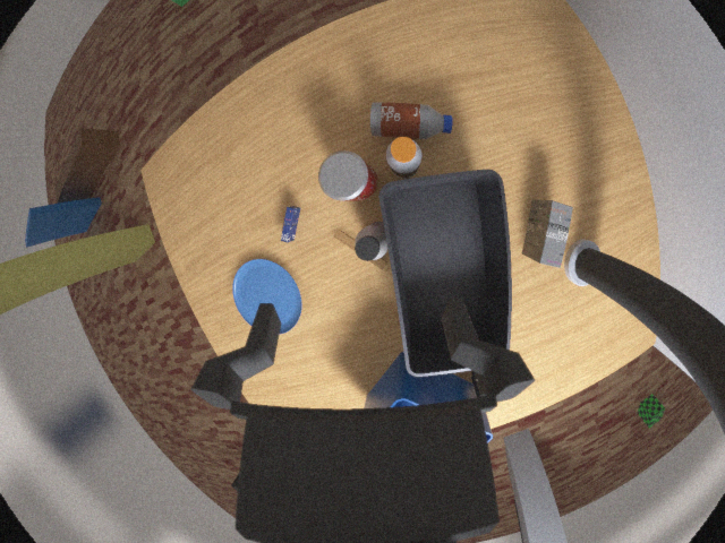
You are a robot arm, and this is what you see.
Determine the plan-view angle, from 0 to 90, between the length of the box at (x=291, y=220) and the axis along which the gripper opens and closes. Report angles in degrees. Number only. 74
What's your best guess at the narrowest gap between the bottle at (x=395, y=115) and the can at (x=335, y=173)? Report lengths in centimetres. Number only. 5
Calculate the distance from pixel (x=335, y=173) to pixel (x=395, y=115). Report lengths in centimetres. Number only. 14
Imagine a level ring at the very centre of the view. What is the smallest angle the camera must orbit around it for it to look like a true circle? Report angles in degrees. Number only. 18
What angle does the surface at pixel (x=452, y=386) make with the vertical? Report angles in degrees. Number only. 0
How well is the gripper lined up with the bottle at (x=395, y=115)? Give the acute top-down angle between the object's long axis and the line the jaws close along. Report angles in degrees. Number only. 4
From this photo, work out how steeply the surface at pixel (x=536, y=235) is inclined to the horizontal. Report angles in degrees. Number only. 90
